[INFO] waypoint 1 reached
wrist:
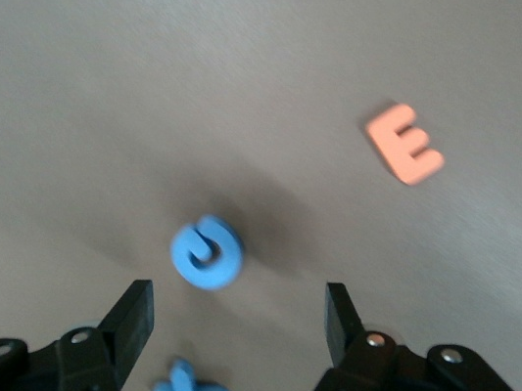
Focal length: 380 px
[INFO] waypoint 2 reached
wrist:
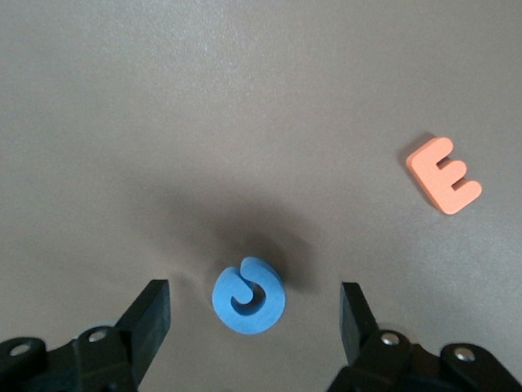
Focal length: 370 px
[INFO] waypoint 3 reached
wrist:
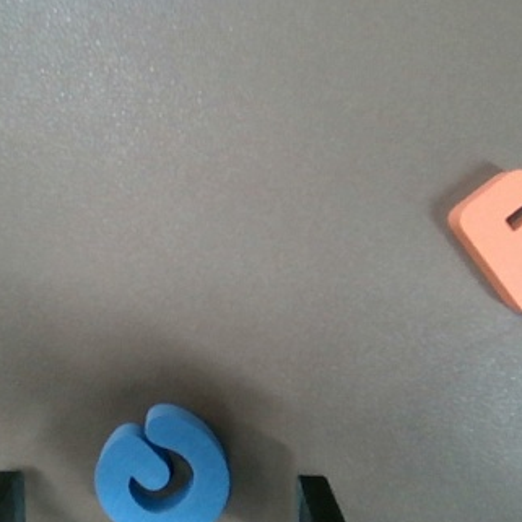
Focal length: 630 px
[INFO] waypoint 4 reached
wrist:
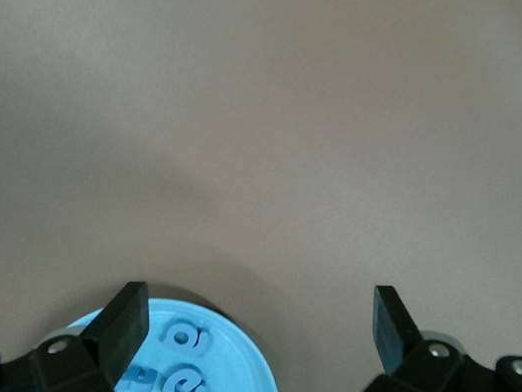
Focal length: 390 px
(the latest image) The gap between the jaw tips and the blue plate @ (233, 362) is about 18 centimetres.
